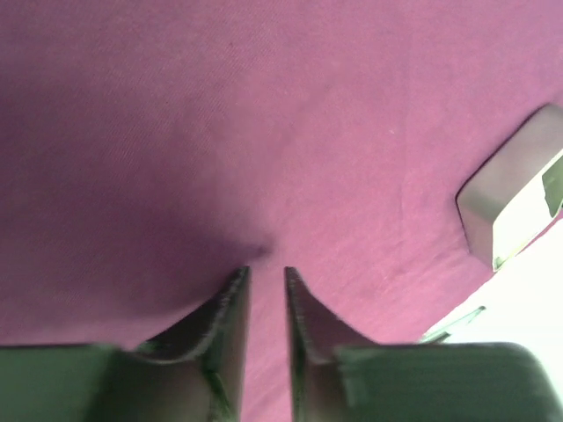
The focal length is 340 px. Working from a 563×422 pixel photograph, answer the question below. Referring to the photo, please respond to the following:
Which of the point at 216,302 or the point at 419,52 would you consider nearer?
the point at 216,302

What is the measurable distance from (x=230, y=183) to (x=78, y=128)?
4.9cm

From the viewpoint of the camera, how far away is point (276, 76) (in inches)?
3.95

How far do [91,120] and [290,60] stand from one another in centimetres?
5.6

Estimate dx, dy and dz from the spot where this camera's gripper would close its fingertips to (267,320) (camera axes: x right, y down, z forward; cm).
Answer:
(-0.3, 3.8, 5.3)

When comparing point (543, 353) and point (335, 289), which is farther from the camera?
point (543, 353)

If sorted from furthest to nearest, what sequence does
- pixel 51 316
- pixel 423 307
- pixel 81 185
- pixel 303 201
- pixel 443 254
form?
pixel 423 307
pixel 443 254
pixel 303 201
pixel 51 316
pixel 81 185

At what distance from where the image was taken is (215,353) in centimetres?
6.5

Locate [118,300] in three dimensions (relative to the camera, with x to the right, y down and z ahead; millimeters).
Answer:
(-61, 31, 123)

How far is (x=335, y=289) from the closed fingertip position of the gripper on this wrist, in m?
0.092

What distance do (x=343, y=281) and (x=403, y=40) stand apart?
15.0cm

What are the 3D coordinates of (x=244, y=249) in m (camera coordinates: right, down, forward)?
(-0.018, 0.015, 0.146)

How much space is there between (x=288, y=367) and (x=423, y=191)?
18.5 centimetres

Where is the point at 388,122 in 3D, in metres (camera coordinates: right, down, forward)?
(0.043, -0.038, 0.144)

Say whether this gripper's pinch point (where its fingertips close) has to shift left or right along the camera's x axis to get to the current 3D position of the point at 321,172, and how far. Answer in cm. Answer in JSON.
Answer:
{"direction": "right", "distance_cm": 2.2}

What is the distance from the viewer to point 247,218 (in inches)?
5.28

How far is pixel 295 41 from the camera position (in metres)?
0.096

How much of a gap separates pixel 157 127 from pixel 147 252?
0.152ft

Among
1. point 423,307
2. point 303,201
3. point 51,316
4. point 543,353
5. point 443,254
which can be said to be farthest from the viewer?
point 543,353

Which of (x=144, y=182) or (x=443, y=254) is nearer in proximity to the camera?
(x=144, y=182)

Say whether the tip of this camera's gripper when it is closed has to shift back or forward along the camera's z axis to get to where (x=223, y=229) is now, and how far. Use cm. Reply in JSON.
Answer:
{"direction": "back", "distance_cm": 1.8}

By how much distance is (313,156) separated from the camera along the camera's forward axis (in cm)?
13.2

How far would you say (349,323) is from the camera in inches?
11.40

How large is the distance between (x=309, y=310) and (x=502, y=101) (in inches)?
6.79

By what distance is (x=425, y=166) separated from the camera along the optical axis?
18.7cm

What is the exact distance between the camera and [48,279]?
0.333ft

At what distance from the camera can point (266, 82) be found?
0.328ft
